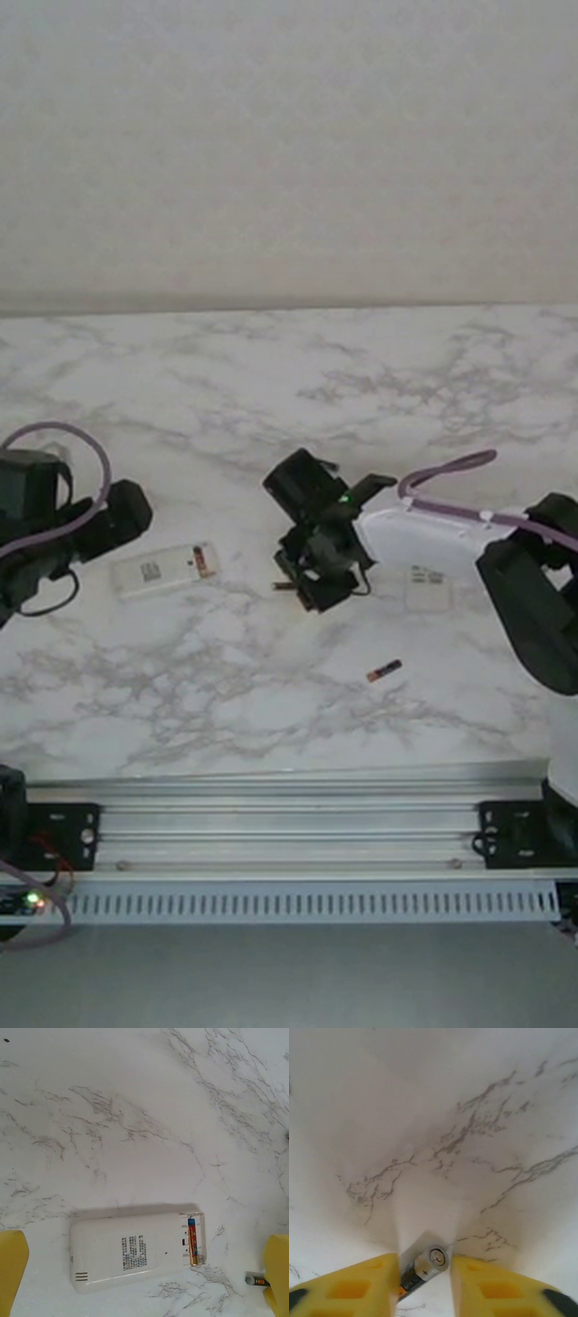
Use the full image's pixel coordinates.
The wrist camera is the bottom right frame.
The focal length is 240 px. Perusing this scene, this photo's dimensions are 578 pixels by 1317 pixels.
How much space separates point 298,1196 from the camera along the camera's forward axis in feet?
0.31

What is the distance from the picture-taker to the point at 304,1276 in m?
0.13

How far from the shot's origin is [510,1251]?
0.264 ft

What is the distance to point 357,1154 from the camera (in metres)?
0.07

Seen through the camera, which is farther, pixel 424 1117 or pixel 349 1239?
pixel 349 1239

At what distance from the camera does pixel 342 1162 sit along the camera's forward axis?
0.08m

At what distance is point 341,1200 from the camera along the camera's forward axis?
89 millimetres

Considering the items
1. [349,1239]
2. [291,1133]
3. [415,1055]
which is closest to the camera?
[415,1055]

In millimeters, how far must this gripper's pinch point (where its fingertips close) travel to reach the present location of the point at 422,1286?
19

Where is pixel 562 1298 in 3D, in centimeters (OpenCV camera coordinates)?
(3.3, 3.2, 6.0)

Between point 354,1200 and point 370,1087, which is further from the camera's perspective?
point 354,1200

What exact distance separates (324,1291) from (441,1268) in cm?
4.1

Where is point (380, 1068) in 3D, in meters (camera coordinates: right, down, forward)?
(-0.013, -0.026, 0.059)

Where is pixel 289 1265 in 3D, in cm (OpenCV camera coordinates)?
(-8.1, 5.2, 12.9)

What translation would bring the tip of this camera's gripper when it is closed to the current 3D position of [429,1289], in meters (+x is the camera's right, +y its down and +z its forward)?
(0.001, 0.015, 0.012)

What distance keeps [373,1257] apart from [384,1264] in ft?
0.09

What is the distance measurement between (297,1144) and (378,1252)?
0.05m

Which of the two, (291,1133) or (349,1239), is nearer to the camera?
(291,1133)

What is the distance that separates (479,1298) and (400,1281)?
1.86 inches

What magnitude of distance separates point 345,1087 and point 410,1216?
0.151ft

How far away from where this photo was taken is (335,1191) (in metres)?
0.09

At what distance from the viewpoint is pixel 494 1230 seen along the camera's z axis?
0.08 metres

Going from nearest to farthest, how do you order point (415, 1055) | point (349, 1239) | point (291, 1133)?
point (415, 1055), point (291, 1133), point (349, 1239)

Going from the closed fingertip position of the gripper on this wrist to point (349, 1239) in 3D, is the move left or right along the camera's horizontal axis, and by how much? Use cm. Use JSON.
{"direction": "left", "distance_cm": 3.3}

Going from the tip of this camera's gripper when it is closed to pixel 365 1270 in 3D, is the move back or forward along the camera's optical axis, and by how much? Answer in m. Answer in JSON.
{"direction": "back", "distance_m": 0.019}

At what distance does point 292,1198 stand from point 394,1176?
0.05 meters

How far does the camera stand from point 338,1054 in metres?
0.06
